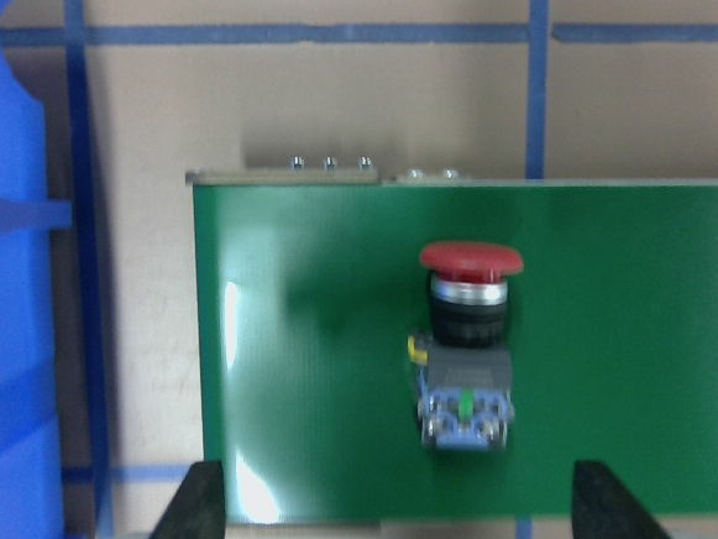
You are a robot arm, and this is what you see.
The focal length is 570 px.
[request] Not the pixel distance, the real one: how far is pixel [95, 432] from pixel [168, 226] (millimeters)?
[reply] I get 127 millimeters.
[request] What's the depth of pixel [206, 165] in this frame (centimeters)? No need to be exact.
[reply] Looks like 31 centimeters.
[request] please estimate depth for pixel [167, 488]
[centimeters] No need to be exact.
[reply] About 34 centimeters from the camera.
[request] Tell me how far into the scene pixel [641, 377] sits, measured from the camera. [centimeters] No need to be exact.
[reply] Looks like 25 centimeters.
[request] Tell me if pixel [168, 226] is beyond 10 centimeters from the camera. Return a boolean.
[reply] true
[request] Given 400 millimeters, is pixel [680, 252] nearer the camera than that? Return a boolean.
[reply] true
